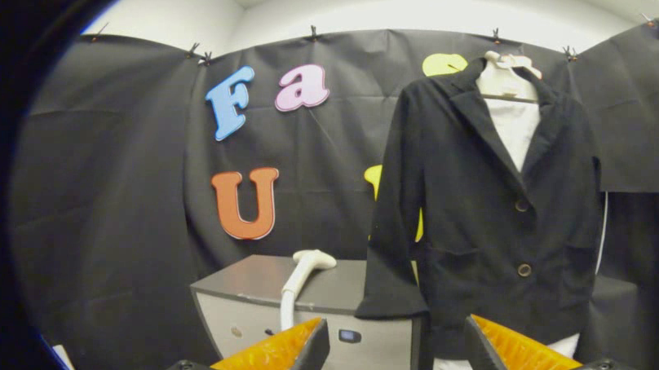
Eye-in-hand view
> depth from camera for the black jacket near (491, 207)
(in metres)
0.373 m.
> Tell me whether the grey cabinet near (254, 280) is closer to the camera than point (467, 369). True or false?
False.
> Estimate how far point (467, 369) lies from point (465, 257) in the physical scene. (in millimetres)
253 mm.
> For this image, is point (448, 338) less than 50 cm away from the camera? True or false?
True.
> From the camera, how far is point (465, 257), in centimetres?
36.7 cm.
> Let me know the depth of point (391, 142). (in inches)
19.7 in.
